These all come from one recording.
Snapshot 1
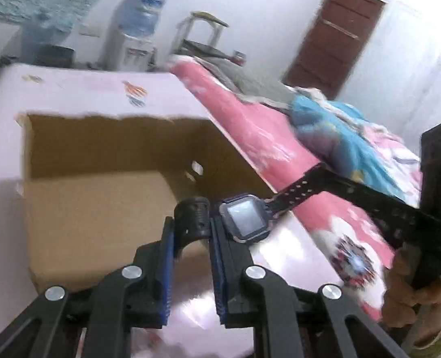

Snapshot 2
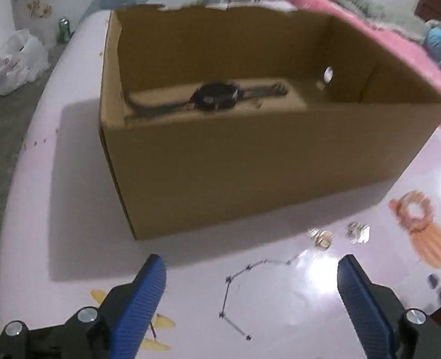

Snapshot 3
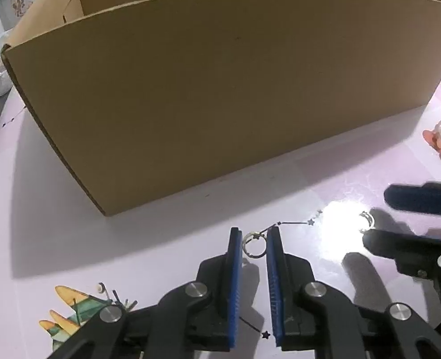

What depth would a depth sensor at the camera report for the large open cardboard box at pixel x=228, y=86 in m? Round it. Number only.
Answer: 0.10
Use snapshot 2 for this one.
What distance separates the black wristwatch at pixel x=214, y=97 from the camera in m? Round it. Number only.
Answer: 0.30
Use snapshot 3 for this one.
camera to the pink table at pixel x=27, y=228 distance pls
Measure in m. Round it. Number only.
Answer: 0.14
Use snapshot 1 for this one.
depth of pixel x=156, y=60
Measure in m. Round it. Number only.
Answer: 1.96
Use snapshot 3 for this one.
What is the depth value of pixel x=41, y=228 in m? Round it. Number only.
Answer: 0.14
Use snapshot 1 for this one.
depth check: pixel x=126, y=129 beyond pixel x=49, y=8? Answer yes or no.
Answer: No
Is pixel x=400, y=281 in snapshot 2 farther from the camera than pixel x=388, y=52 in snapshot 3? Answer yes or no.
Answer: Yes
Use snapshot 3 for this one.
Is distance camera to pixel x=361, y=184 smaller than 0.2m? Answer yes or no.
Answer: Yes
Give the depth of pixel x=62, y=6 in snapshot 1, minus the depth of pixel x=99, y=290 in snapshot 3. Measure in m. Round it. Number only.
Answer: 1.05
